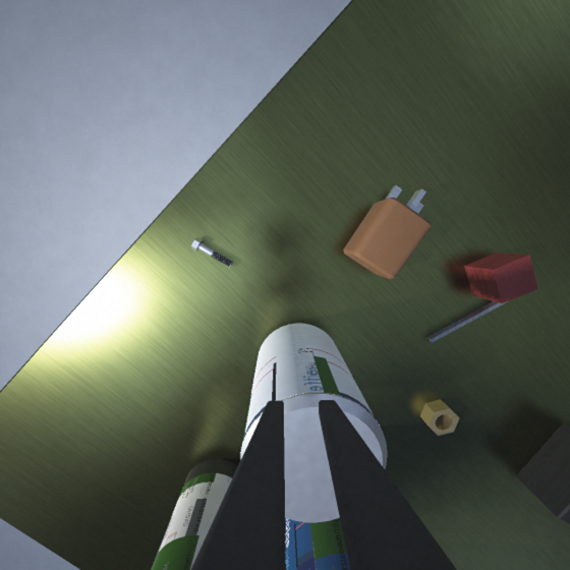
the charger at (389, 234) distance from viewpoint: 17.3 centimeters
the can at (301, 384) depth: 12.5 centimeters
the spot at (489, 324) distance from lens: 22.6 centimeters
